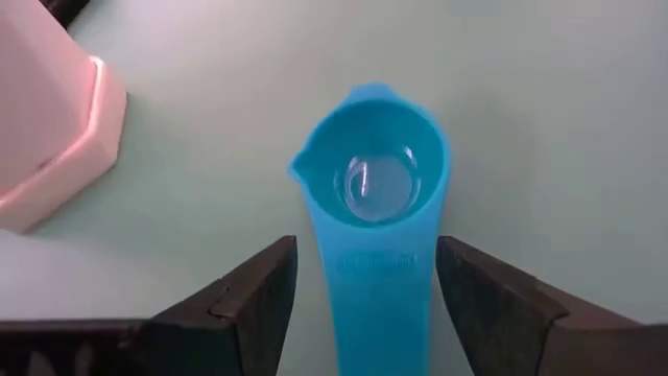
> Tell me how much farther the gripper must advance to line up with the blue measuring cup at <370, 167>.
2.1 inches
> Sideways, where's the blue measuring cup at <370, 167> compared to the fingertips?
Right by 0.2 inches
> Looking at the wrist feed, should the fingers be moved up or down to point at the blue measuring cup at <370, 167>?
Up
